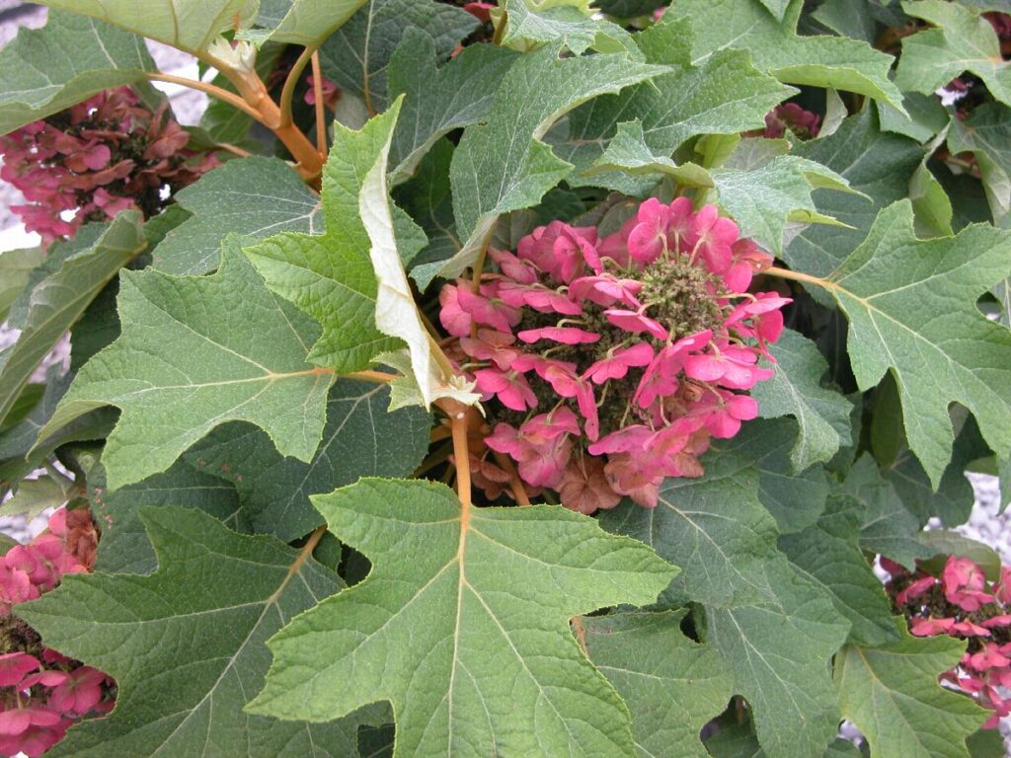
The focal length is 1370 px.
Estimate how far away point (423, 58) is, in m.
0.587
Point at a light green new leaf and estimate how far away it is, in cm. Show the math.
Pixel: (199, 370)
Edges: (39, 432), (317, 332)
Span in the image = √((317 - 39)² + (432 - 332)²) = 295 px
Real span ≈ 10.8 cm
Distance = focal length × real span / span in the image = 1370 × 10.8 / 295 = 50.2 cm
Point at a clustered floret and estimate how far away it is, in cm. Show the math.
Pixel: (613, 349)
Edges: (473, 462), (770, 262)
Span in the image = √((770 - 473)² + (462 - 262)²) = 358 px
Real span ≈ 13.3 cm
Distance = focal length × real span / span in the image = 1370 × 13.3 / 358 = 50.9 cm
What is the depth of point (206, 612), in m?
0.529
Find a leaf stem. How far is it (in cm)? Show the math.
Pixel: (208, 91)
Edges: (149, 72), (268, 124)
Span in the image = √((268 - 149)² + (124 - 72)²) = 130 px
Real span ≈ 5.6 cm
Distance = focal length × real span / span in the image = 1370 × 5.6 / 130 = 59.0 cm
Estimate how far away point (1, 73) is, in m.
0.612
